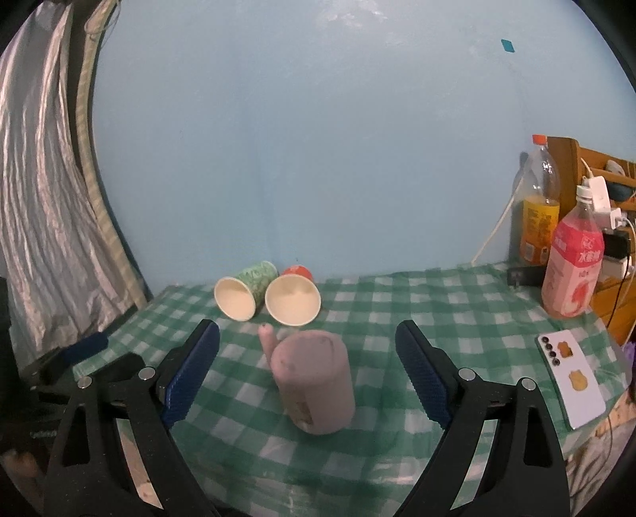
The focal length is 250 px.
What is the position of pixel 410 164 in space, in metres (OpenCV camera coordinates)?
(0.186, -0.172, 0.396)

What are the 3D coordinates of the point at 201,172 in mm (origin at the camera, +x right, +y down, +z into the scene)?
(-242, -195, 494)

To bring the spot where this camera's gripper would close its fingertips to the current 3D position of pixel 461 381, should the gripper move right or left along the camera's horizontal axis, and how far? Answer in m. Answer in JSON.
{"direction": "right", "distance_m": 0.051}

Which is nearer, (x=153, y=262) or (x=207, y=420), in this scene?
(x=207, y=420)

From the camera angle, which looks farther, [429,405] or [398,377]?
[398,377]

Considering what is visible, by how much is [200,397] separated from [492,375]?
37.5cm

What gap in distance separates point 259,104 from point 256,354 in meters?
0.452

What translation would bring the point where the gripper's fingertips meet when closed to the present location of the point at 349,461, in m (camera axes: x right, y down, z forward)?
(0.037, 0.155, 0.041)

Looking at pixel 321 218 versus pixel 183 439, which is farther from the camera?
pixel 321 218

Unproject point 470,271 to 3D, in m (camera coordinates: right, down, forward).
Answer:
(0.328, 0.027, 0.418)

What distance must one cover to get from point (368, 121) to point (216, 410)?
1.664ft

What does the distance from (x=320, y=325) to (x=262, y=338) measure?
0.155m

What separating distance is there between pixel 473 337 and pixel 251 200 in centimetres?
47.5

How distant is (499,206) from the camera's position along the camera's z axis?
0.377 m

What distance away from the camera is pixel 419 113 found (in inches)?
13.85

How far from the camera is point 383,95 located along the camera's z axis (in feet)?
1.157

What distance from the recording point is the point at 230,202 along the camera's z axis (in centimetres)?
50.9

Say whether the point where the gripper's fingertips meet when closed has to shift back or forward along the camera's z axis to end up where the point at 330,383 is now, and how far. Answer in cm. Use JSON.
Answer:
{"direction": "forward", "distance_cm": 5.0}

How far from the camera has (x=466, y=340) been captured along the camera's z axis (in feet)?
0.897

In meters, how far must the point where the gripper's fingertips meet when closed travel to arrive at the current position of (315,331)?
0.101

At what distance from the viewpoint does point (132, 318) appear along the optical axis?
492 millimetres

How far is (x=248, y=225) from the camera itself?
0.522 metres

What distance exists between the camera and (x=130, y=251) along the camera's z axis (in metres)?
0.660

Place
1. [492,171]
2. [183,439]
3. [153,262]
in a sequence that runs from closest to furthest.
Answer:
[183,439]
[492,171]
[153,262]

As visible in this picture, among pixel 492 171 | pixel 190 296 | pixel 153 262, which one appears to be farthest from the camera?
pixel 153 262

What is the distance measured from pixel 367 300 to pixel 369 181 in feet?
0.710

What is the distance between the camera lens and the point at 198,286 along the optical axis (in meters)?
0.600
